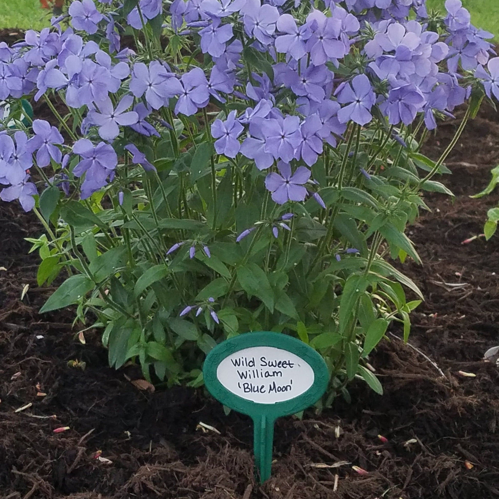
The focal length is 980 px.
Operator: Which is closer to where the photo was taken from, the purple flower seen at (x=93, y=165) or the wood chip seen at (x=329, y=465)?
A: the wood chip
B: the purple flower
Robot: B: the purple flower
Operator: Looking at this picture, how long is the white oval label?
A: 0.029 metres
B: 0.059 metres
C: 0.014 metres
D: 0.120 metres
Robot: B: 0.059 metres
Operator: Check the length of the purple flower seen at (x=93, y=165).
A: 0.030 metres
B: 0.058 metres
C: 0.016 metres
Robot: A: 0.030 metres
Operator: Need the wood chip seen at (x=329, y=465)'s length.
A: 0.028 metres
B: 0.016 metres
Robot: A: 0.028 metres
Operator: Give me the depth of the green leaf seen at (x=351, y=298).
A: 0.646 metres
B: 0.451 metres
Robot: A: 0.646 metres
Operator: Do you know how wide the green plastic plant marker seen at (x=265, y=382) is?
A: 0.142 metres
B: 0.072 metres
Robot: B: 0.072 metres
